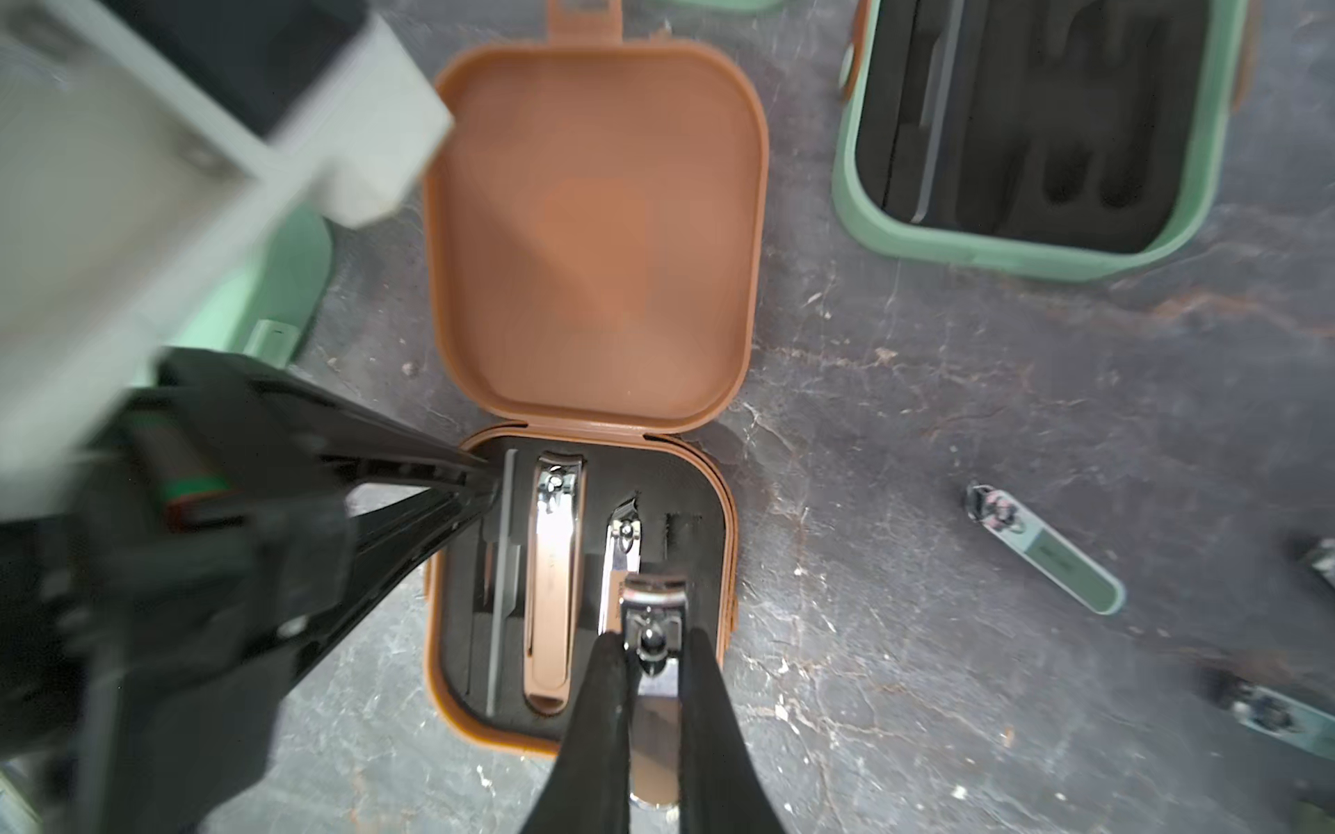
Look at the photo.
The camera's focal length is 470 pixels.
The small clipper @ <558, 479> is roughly 2 cm across.
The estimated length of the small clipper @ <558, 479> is 9 cm.
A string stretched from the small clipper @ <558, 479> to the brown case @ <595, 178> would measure 10 cm.
